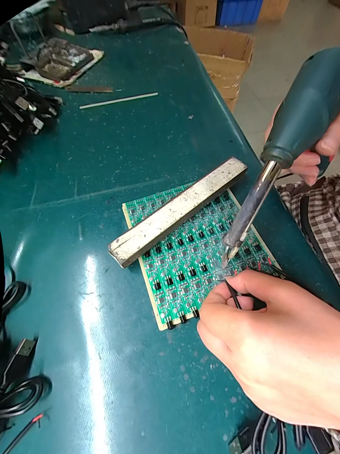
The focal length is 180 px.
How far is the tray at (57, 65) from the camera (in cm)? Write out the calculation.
Edge pixels: (22, 75), (103, 52)
Real size ≈ 18.1 cm
Size in pixels = √((103 - 22)² + (75 - 52)²) = 84 px
Depth = focal length × real size / size in pixels = 180 × 18.1 / 84 = 38.8 cm
